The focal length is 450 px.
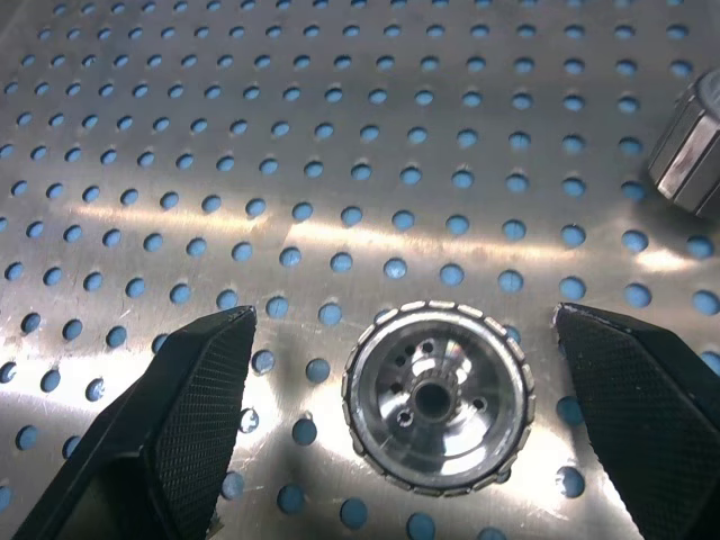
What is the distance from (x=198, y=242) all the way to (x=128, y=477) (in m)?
0.091

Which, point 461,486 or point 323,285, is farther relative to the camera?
point 323,285

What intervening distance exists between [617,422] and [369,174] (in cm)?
9.5

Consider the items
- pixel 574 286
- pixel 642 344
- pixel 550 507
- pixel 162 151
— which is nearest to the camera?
pixel 642 344

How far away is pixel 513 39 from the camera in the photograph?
0.158 meters

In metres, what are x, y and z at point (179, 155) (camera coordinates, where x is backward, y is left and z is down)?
(-0.155, 0.061, -0.040)

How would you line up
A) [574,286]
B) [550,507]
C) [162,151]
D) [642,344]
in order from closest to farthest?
[642,344]
[550,507]
[574,286]
[162,151]

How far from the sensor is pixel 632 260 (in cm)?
12.0

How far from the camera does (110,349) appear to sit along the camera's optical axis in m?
0.126

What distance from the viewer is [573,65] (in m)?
0.151

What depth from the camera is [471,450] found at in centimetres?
10.0

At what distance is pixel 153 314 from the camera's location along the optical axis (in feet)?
0.424

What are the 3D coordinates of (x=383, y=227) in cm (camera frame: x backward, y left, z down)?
(-13.2, -0.8, -1.2)

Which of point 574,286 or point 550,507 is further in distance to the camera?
point 574,286

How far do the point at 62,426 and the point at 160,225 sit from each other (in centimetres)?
6.4

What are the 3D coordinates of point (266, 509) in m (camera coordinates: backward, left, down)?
(-0.104, 0.021, 0.056)

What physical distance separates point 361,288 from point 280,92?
0.083 metres

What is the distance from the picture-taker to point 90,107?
6.75 inches

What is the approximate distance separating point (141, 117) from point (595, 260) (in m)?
0.162

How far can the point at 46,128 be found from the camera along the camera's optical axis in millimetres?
170

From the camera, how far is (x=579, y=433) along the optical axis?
0.102 meters

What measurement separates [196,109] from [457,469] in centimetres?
14.7
